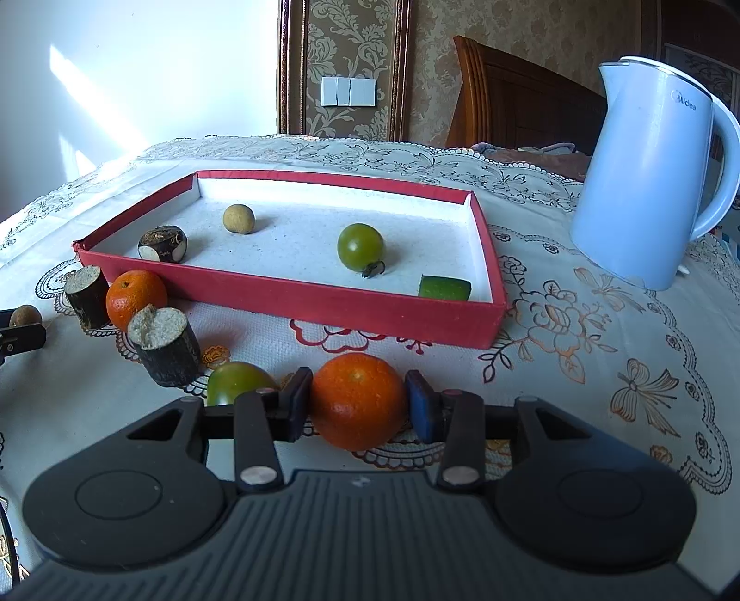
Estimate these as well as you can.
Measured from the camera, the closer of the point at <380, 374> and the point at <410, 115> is the point at <380, 374>.
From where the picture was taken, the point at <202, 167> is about 49 centimeters away.
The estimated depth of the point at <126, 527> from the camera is 4 centimeters.
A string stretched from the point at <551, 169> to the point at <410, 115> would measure 52 centimeters.
